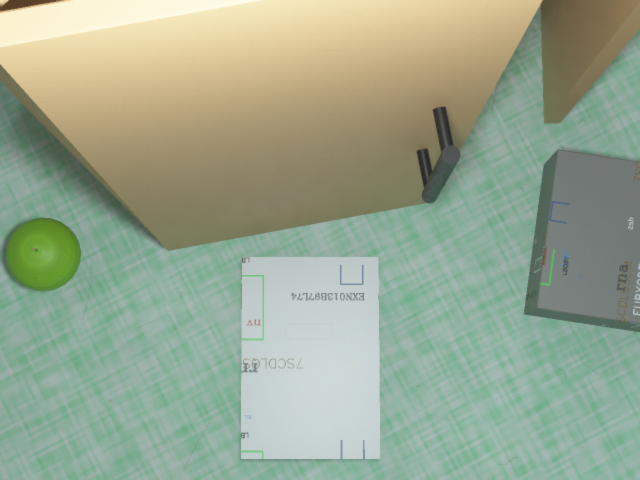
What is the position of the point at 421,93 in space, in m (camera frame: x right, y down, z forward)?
(0.056, -0.080, 0.736)

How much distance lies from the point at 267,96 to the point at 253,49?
0.296 ft

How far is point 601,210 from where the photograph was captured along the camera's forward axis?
109.9 cm

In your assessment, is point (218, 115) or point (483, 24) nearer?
point (483, 24)

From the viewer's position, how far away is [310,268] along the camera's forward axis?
1.146 meters

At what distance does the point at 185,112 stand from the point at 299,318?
0.483 metres

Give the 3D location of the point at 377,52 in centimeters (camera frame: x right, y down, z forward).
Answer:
(2.7, -8.8, 63.2)

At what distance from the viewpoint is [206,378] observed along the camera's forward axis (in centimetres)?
114.9

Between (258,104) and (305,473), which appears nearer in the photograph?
(258,104)

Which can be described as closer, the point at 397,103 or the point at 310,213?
the point at 397,103

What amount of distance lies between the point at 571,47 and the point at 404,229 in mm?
221

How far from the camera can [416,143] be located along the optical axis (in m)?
0.880

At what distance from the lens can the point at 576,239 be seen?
43.14 inches

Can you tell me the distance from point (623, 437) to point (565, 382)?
67 mm

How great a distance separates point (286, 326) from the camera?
114.0cm

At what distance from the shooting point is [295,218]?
1.110 m

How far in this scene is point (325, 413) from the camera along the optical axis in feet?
3.708
